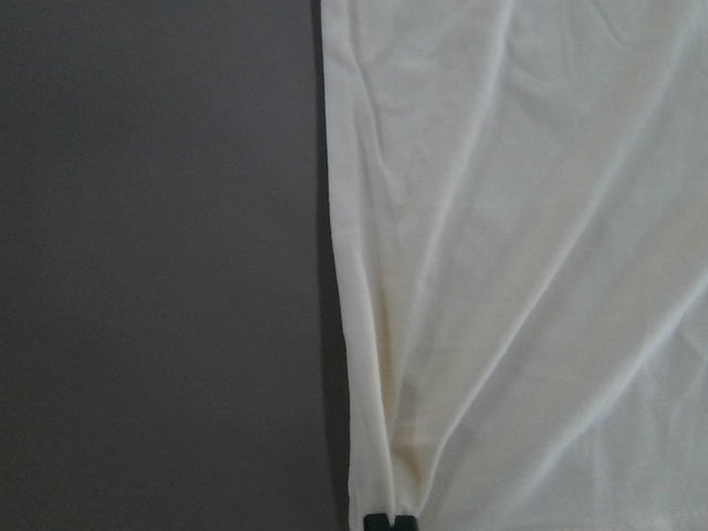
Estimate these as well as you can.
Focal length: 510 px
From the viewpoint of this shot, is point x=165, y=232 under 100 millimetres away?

No.

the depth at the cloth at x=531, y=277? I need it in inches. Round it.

7 inches.

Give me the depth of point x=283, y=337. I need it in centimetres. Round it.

16 centimetres.

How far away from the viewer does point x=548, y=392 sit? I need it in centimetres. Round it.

18 centimetres.

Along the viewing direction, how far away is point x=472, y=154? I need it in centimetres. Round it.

18 centimetres.

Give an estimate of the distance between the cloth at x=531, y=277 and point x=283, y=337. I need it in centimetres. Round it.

9 centimetres.

